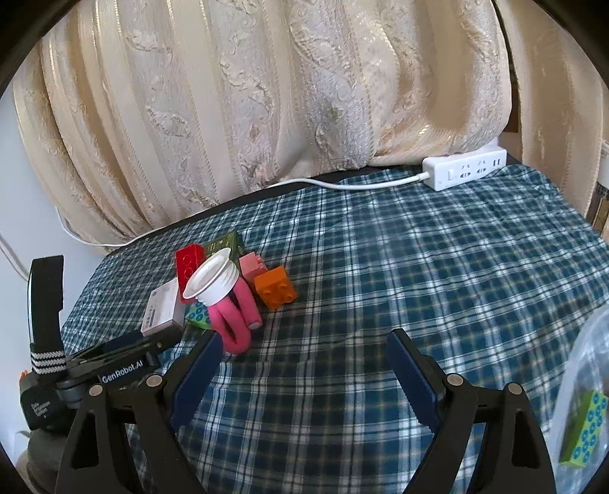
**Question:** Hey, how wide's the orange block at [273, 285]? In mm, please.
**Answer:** 32mm, roughly.

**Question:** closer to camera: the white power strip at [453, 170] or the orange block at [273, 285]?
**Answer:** The nearer one is the orange block.

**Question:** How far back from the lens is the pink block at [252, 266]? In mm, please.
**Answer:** About 242mm.

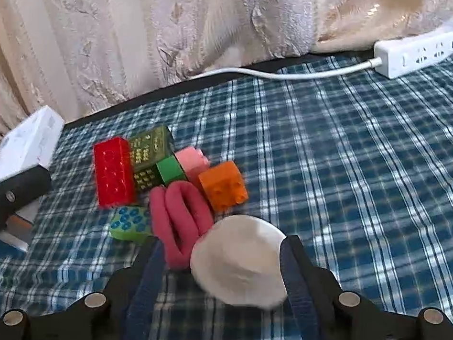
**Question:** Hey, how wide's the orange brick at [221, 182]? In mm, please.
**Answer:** 32mm, roughly.

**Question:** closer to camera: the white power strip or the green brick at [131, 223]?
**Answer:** The nearer one is the green brick.

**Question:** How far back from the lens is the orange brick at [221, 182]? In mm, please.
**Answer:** About 233mm.

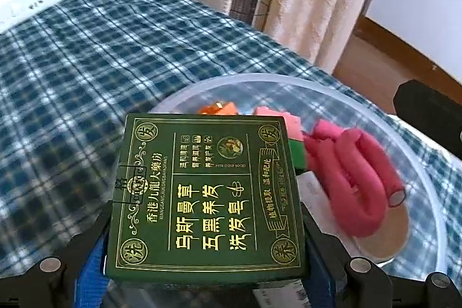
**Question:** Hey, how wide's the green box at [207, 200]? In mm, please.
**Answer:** 64mm, roughly.

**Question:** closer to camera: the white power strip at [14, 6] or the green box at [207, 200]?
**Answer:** The nearer one is the green box.

